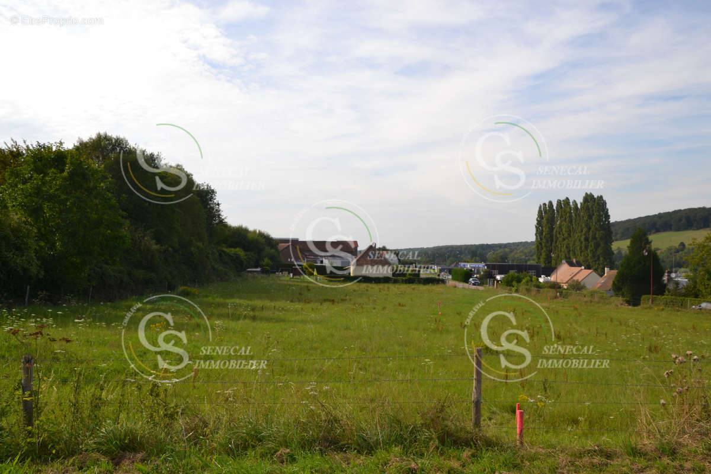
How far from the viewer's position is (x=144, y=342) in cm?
1197

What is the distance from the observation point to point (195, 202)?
1756 inches

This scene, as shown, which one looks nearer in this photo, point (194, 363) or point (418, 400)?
point (418, 400)

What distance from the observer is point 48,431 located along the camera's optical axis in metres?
5.00

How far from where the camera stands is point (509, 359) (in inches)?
475

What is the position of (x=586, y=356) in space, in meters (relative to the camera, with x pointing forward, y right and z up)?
(12.53, 6.64, -3.44)

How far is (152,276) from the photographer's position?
2934 centimetres

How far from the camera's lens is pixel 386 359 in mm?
11250

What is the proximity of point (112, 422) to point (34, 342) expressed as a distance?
253 inches

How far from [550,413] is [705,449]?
95.2 inches

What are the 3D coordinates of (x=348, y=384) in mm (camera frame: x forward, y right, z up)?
(8477, -132, -2859)

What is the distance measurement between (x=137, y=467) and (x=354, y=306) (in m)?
20.0

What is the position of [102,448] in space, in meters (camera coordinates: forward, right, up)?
(4.98, -2.88, -2.41)

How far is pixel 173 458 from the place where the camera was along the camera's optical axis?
481 cm

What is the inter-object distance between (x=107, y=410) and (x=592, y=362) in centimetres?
1154

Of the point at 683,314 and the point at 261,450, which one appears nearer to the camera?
the point at 261,450

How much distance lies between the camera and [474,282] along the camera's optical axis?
208ft

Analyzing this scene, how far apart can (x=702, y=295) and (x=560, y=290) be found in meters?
12.0

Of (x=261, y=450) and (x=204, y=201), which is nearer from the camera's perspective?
(x=261, y=450)

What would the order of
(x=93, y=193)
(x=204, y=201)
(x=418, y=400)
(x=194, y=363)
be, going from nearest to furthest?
1. (x=418, y=400)
2. (x=194, y=363)
3. (x=93, y=193)
4. (x=204, y=201)

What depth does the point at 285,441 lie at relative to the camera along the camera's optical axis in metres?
5.21

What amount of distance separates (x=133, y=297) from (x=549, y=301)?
29217 mm

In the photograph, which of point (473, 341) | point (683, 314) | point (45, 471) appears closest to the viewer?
point (45, 471)
